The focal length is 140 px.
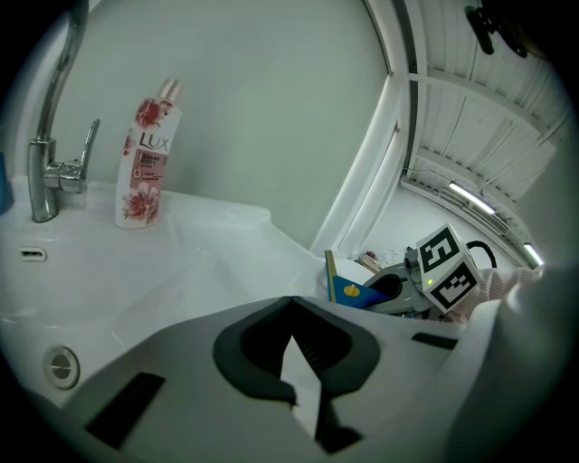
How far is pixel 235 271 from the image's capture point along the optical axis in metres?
0.22

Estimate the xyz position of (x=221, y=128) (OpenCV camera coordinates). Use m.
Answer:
(-0.193, -0.292, 0.309)

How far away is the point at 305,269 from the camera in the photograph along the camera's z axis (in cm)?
30.5

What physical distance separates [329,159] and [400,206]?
3090 mm

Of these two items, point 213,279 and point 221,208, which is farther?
point 221,208

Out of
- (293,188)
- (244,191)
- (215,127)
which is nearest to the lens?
(215,127)

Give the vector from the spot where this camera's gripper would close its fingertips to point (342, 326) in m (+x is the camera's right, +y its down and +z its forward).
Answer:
(0.019, -0.004, -0.050)

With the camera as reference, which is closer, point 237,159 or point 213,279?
point 213,279

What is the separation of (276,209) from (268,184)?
139 millimetres

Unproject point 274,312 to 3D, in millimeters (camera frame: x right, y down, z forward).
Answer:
(-9, 52, 80)

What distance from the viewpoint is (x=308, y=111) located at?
1.517 ft

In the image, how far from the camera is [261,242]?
341 millimetres

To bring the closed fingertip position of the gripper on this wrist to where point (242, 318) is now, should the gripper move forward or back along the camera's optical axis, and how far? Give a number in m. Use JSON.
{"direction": "back", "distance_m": 0.042}

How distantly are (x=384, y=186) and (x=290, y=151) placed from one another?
5.540 feet

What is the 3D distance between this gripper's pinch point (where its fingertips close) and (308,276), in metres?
0.19

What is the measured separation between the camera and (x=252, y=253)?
0.28m

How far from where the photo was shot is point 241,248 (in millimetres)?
285

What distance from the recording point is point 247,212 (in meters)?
0.38

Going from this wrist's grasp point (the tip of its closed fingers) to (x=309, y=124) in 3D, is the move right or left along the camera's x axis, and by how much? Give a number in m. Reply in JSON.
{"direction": "right", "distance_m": 0.081}

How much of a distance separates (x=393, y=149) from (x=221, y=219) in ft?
7.49

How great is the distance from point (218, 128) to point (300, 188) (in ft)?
1.52

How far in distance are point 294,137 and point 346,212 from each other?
27.73 inches

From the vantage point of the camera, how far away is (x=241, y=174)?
1.417 feet

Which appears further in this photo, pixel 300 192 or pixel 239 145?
pixel 300 192

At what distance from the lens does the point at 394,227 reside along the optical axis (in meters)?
2.79

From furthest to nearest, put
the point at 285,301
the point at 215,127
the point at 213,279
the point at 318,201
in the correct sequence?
the point at 318,201 > the point at 215,127 > the point at 213,279 > the point at 285,301

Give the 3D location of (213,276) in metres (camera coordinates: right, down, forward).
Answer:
(-0.124, 0.073, 0.203)
